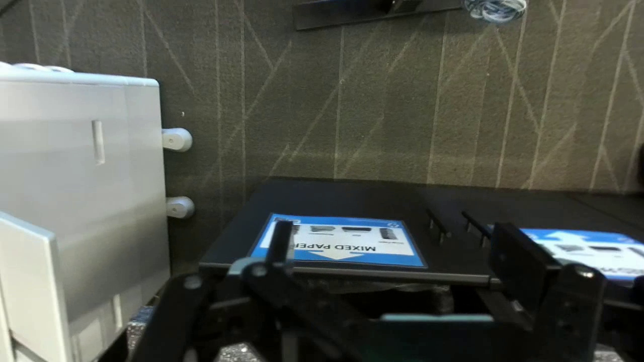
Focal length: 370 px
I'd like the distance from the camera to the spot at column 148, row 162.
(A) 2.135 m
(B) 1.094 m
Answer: B
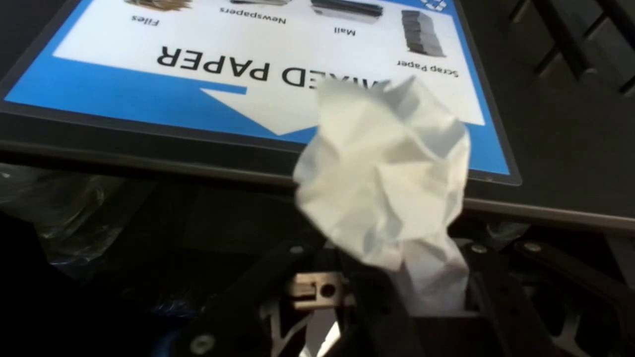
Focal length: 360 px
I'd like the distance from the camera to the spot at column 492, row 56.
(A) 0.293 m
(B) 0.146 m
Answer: A
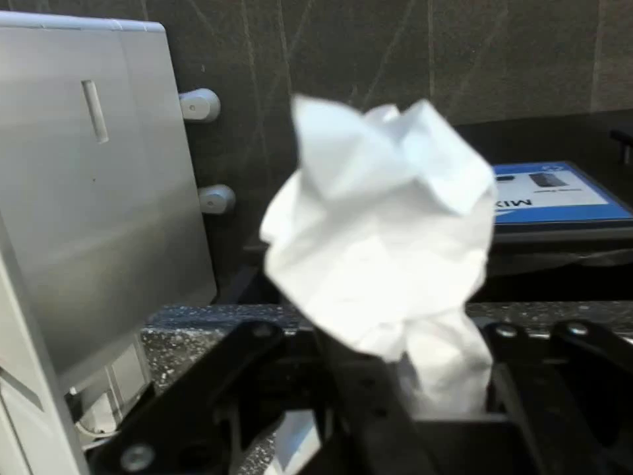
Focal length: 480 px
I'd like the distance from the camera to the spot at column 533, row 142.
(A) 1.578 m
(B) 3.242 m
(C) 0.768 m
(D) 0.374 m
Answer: C
